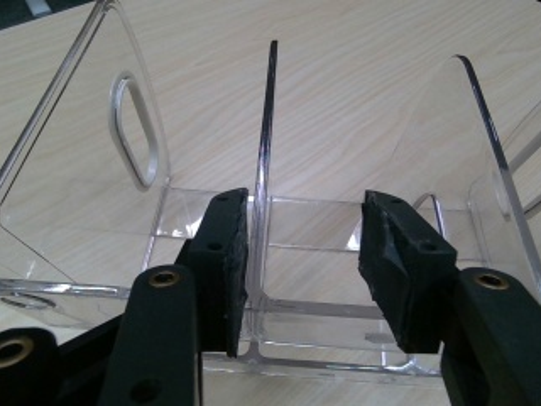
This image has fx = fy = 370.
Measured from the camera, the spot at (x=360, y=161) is 30.4 centimetres away.
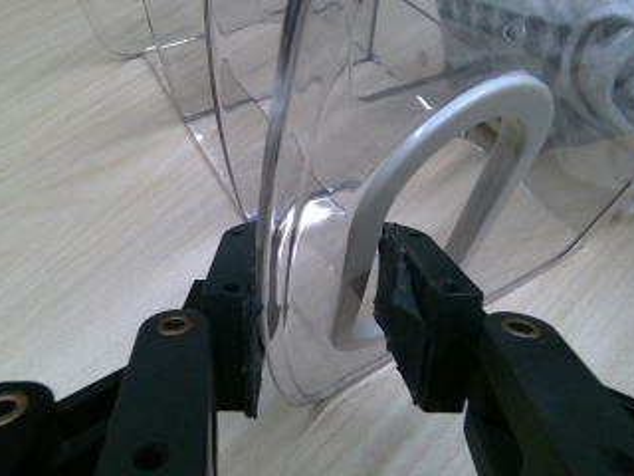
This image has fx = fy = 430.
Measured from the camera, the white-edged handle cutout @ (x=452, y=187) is 20.6 centimetres away.
